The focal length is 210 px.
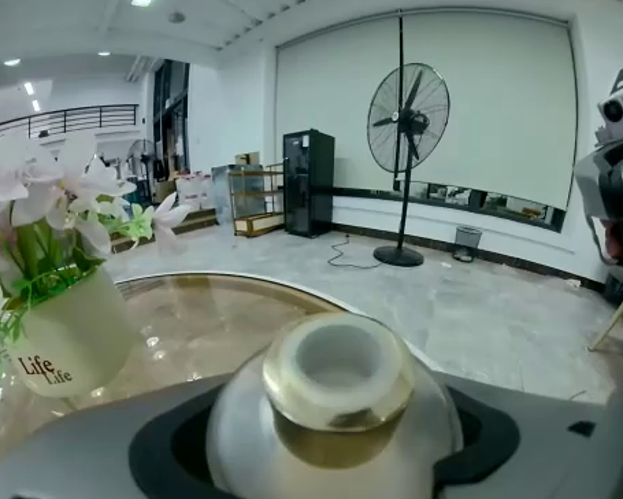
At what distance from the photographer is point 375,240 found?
212.5 cm

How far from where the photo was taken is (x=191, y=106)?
358.4 centimetres

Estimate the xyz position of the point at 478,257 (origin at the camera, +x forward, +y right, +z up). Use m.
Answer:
(1.625, 1.586, -0.043)

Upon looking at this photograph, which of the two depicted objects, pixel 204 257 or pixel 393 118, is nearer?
pixel 393 118

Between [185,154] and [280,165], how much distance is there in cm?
378.4

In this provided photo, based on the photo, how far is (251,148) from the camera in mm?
2988

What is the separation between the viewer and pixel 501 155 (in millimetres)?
1424

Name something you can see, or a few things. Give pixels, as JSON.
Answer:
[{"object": "container", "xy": [338, 390]}]

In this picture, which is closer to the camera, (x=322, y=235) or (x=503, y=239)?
(x=503, y=239)

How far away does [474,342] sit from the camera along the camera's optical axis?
2.271 ft

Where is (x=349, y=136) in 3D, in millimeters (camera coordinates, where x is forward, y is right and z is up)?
(2289, 431, 1344)

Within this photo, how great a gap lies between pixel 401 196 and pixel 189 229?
8.995 feet

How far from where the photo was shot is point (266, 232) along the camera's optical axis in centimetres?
241.3

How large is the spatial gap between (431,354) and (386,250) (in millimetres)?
1155

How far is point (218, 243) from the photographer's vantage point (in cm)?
210.5

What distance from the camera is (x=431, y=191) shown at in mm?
1918

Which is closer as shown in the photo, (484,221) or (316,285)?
(316,285)

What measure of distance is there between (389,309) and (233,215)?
2067 mm
